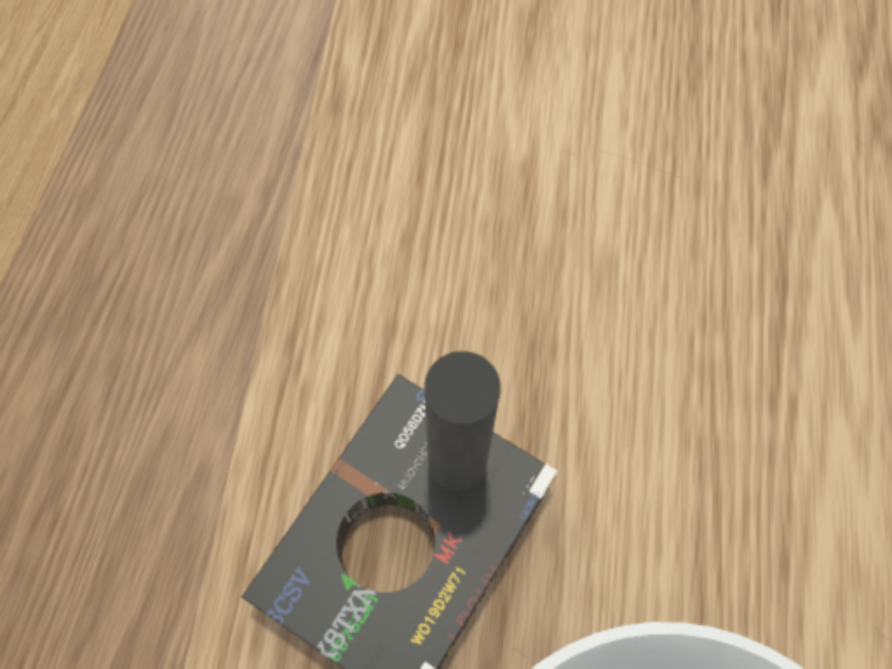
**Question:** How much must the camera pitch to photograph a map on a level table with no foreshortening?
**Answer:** 22 deg

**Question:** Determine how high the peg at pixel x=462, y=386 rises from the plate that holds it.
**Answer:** 70 mm

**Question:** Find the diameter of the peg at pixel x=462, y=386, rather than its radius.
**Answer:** 18 mm

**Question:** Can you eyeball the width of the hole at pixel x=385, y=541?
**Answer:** 29 mm

